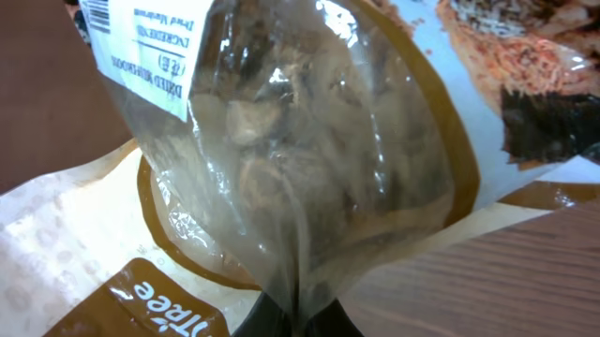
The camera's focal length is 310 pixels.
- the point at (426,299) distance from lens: 12.2 inches
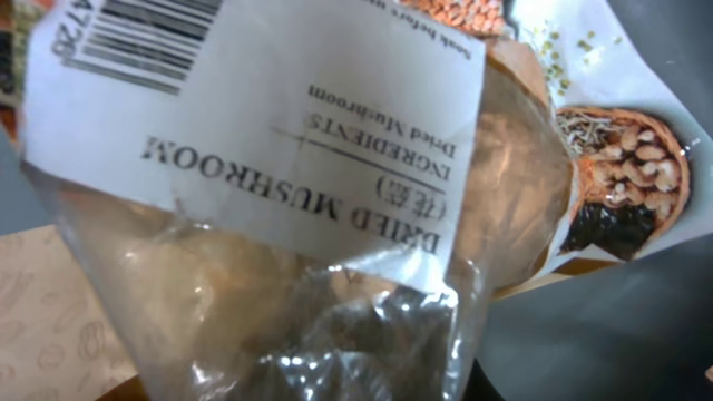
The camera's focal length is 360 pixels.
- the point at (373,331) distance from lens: 2.9 inches
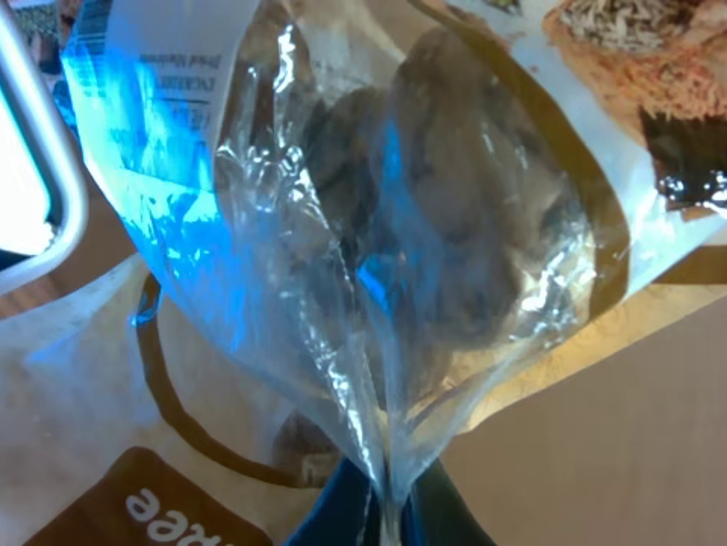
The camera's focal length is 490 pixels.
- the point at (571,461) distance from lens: 12.0 inches
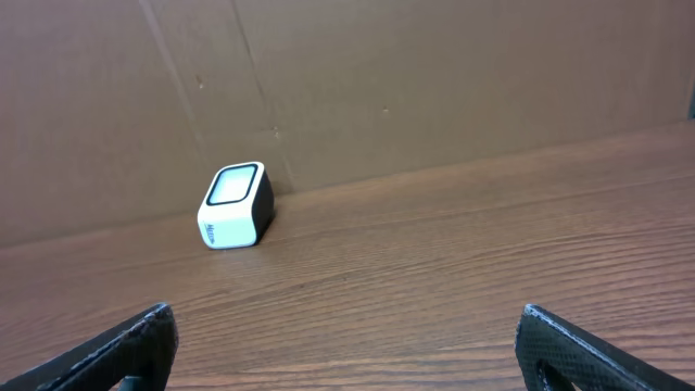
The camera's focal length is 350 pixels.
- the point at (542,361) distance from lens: 3.3 inches
